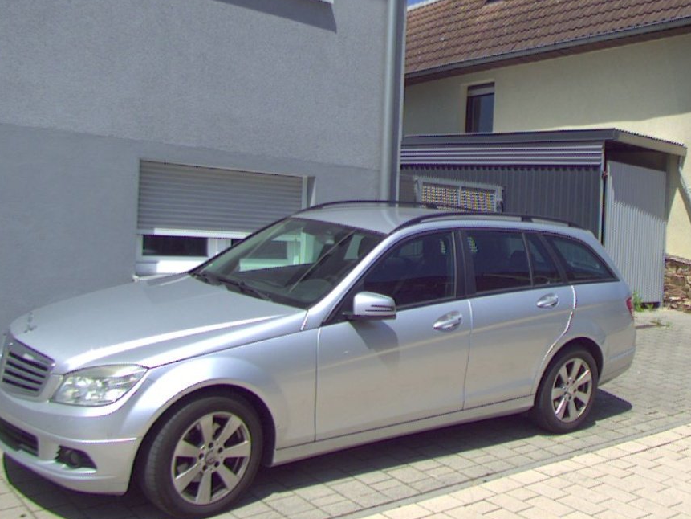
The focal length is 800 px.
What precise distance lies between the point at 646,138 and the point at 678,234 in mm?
1838

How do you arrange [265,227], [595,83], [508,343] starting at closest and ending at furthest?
[508,343]
[265,227]
[595,83]

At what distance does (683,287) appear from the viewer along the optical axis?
488 inches

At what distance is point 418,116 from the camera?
1733 cm

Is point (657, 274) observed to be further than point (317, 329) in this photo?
Yes

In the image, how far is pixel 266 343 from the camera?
13.2ft

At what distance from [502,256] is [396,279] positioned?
107 centimetres

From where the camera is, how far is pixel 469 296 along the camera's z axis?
482 cm

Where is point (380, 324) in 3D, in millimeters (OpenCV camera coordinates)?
(194, 345, 4405)

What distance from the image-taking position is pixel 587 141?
11486 mm

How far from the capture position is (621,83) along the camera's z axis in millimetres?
13319

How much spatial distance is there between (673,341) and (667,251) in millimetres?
3912

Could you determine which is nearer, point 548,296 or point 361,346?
point 361,346

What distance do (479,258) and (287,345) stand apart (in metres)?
2.42

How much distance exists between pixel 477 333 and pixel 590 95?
10185 millimetres

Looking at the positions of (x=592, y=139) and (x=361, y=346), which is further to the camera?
(x=592, y=139)

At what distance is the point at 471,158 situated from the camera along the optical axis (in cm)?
1336

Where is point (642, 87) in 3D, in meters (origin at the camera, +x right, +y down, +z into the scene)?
(4.93, -2.74, 12.99)

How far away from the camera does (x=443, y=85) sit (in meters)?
16.7

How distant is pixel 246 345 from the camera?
156 inches

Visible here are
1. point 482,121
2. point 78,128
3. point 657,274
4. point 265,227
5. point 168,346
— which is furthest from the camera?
point 482,121

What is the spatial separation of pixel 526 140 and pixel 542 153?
0.35 meters

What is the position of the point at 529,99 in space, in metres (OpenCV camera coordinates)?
(3.48, -2.92, 14.91)
